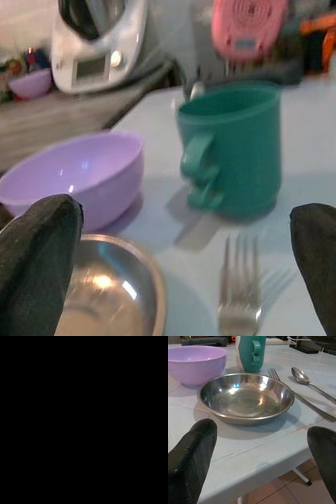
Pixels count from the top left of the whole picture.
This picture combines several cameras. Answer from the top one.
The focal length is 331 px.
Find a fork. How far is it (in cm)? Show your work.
Position in the image: (236, 312)
Edge pixels: (218, 312), (261, 312)
Size in the image = 261 - 218 = 43 px
Real size ≈ 2.5 cm
Depth = focal length × real size / size in the image = 331 × 2.5 / 43 = 19.2 cm
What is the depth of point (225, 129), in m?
0.21
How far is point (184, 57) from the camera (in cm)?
101.4
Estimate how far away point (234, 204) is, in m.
0.24
